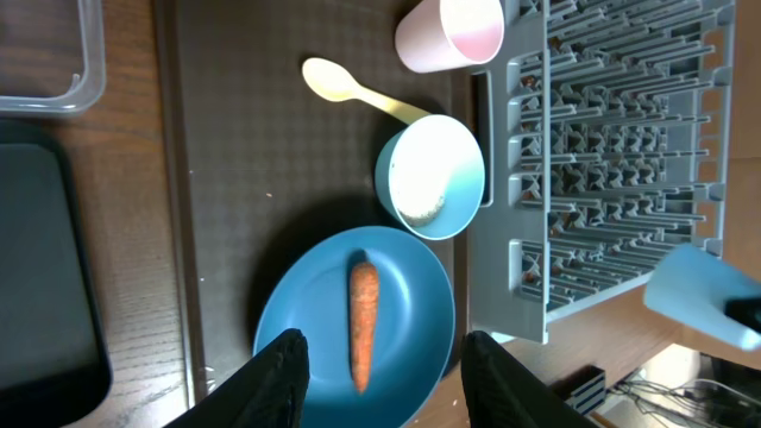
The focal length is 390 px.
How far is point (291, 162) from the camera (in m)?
0.339
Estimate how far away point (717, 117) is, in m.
0.640
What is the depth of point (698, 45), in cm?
61.1
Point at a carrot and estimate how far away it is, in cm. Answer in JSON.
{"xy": [363, 285], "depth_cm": 35.9}
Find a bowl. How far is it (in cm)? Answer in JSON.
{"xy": [429, 165], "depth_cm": 41.0}
